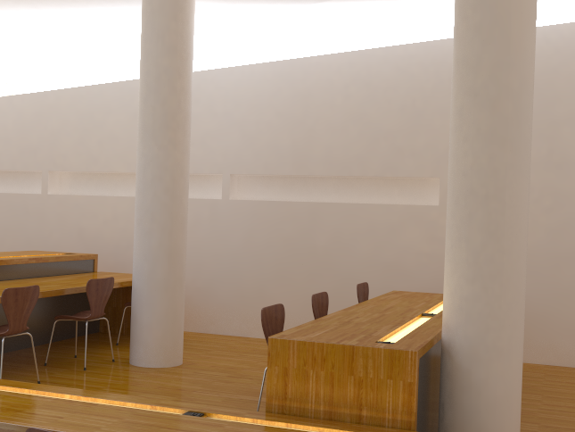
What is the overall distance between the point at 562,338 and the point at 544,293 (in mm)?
423

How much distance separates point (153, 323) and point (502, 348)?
3027 millimetres

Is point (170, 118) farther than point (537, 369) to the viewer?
No

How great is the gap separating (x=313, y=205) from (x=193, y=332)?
183 centimetres

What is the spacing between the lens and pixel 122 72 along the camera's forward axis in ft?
28.3

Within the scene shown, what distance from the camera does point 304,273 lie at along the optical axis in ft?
25.5

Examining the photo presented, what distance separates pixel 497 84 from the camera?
407 centimetres

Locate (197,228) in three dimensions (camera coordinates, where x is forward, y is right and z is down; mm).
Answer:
(8157, -931, 134)

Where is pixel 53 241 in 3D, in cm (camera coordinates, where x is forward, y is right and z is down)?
(873, -260, 28)

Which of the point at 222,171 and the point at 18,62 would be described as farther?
the point at 18,62

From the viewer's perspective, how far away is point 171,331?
246 inches

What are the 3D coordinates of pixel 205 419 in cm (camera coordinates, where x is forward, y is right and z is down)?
(380, -40, 98)

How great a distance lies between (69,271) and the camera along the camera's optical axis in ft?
24.6

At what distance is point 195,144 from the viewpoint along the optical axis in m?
8.18

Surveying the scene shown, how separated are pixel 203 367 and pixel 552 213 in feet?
10.9

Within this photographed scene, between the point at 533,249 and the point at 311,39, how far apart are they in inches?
116

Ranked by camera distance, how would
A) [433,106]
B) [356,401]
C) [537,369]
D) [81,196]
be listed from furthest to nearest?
[81,196], [433,106], [537,369], [356,401]

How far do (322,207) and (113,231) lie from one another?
2350mm

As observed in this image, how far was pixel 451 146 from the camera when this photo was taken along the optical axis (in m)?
4.25

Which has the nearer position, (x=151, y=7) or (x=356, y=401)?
(x=356, y=401)

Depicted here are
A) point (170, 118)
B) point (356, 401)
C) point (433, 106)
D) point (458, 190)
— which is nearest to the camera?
point (356, 401)

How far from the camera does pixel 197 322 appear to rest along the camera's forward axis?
321 inches

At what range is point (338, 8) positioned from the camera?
7.58 meters
